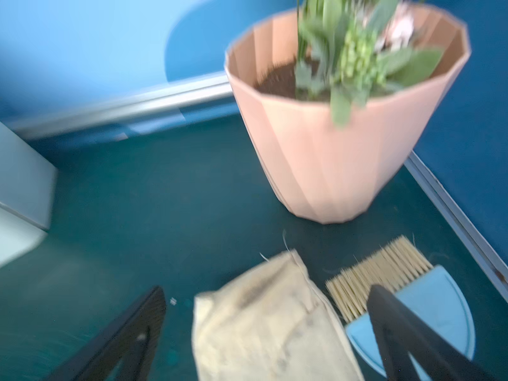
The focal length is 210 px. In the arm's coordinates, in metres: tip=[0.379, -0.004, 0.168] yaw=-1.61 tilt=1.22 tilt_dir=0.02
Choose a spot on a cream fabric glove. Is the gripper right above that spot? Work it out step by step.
Cream fabric glove: at (270, 323)
Going straight down, the gripper lands at: (286, 351)
Gap right in the image: about -0.015 m
Gap up in the image: about 0.022 m
Image right, in the arm's axes = (cos(yaw), sin(yaw)) = (cos(-1.61), sin(-1.61)) = (-0.039, -0.999)
Image up, in the arm's axes = (-sin(yaw), cos(yaw)) = (0.999, -0.039)
Move = gap right * image right + gap up * image up = -0.015 * (-0.039, -0.999) + 0.022 * (0.999, -0.039) = (0.023, 0.014) m
Target = tip + move = (0.379, -0.004) + (0.023, 0.014) = (0.402, 0.010) m
Distance to move = sqrt(0.023^2 + 0.014^2) = 0.027 m
Lined up (within 0.02 m)? 0.027 >= 0.02, so no
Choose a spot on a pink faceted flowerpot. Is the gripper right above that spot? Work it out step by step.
Pink faceted flowerpot: at (336, 141)
Going straight down, the gripper lands at: (286, 351)
Gap right in the image: about 0.055 m
Gap up in the image: about 0.102 m
Image right, in the arm's axes = (cos(yaw), sin(yaw)) = (cos(-1.61), sin(-1.61)) = (-0.039, -0.999)
Image up, in the arm's axes = (-sin(yaw), cos(yaw)) = (0.999, -0.039)
Move = gap right * image right + gap up * image up = 0.055 * (-0.039, -0.999) + 0.102 * (0.999, -0.039) = (0.100, -0.059) m
Target = tip + move = (0.379, -0.004) + (0.100, -0.059) = (0.479, -0.063) m
Distance to move = sqrt(0.100^2 + (-0.059)^2) = 0.116 m
Lined up (within 0.02 m)? 0.116 >= 0.02, so no
